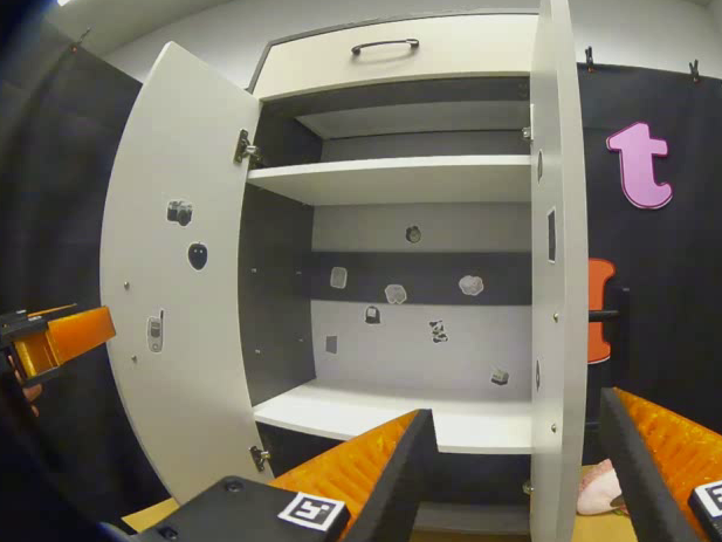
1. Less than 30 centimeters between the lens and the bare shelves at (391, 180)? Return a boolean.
False
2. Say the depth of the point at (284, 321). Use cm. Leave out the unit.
74.7
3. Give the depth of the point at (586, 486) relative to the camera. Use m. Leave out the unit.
0.599
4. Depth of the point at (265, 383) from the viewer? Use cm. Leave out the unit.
66.1
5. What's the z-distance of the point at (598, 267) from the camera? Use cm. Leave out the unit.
80.0
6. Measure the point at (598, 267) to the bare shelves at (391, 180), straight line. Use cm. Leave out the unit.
60.8
